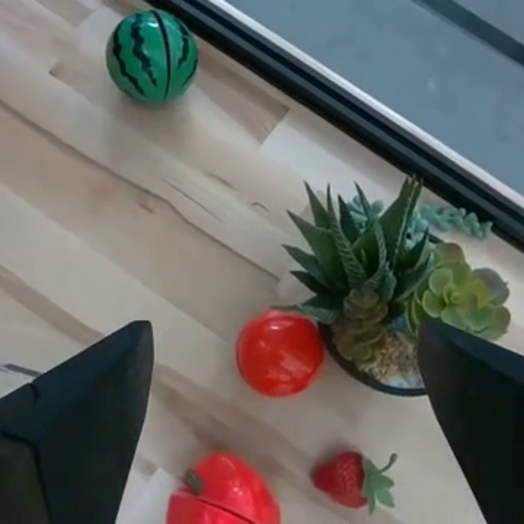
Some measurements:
### Taking x as the pixel column, increasing rightward, which object would argmin over x return: the striped green fruit at pixel [150, 42] or the red toy fruit at pixel [280, 344]?
the striped green fruit

### Which way, right or left, would the red toy fruit at pixel [280, 344] travel in the picture if someone kicked it straight at the striped green fruit at pixel [150, 42]?
left

